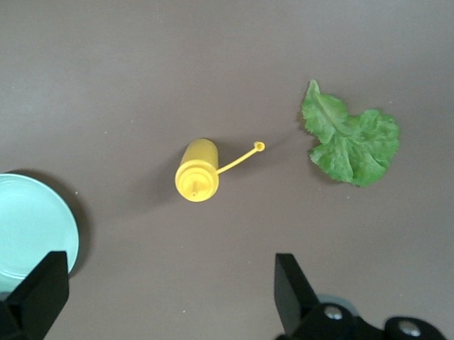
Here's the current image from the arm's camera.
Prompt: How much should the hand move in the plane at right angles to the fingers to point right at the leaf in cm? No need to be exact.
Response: right 24 centimetres / up 0 centimetres

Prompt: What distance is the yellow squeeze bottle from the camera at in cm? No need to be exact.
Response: 37 centimetres

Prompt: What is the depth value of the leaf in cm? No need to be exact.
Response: 50 centimetres

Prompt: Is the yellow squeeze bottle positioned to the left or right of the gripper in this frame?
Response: right

